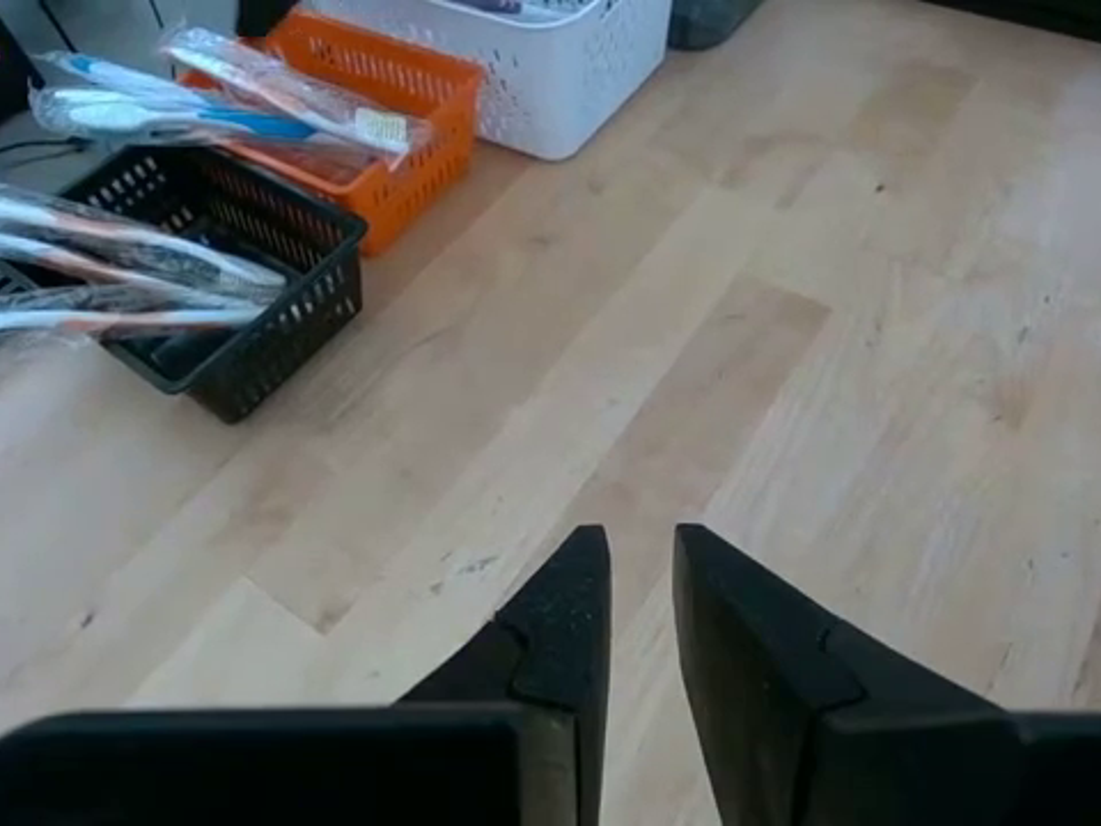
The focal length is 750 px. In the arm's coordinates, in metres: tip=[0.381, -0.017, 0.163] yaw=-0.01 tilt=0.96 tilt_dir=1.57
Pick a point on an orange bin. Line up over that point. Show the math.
Orange bin: at (418, 81)
Going straight down, the gripper lands at: (606, 767)
Error right in the picture ≈ -0.092 m
Error up in the picture ≈ 0.343 m
Picture right, in the arm's axes = (cos(yaw), sin(yaw)) = (cos(-0.01), sin(-0.01)) = (1.000, -0.010)
Picture up, in the arm's axes = (-sin(yaw), cos(yaw)) = (0.010, 1.000)
Move = error right × picture right + error up × picture up = -0.092 × (1.000, -0.010) + 0.343 × (0.010, 1.000) = (-0.089, 0.344) m
New position = tip + move = (0.381, -0.017) + (-0.089, 0.344) = (0.292, 0.327) m
Length of the move = √((-0.089)² + 0.344²) = 0.355 m
Lined up to begin with (within 0.02 m)? 0.355 ≥ 0.02, so no
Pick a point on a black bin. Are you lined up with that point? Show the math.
Black bin: at (180, 186)
Going straight down, the gripper lands at: (606, 767)
Error right in the picture ≈ -0.221 m
Error up in the picture ≈ 0.287 m
Picture right, in the arm's axes = (cos(yaw), sin(yaw)) = (cos(-0.01), sin(-0.01)) = (1.000, -0.010)
Picture up, in the arm's axes = (-sin(yaw), cos(yaw)) = (0.010, 1.000)
Move = error right × picture right + error up × picture up = -0.221 × (1.000, -0.010) + 0.287 × (0.010, 1.000) = (-0.218, 0.289) m
New position = tip + move = (0.381, -0.017) + (-0.218, 0.289) = (0.163, 0.272) m
Length of the move = √((-0.218)² + 0.289²) = 0.362 m
Lined up (within 0.02 m)? 0.362 ≥ 0.02, so no
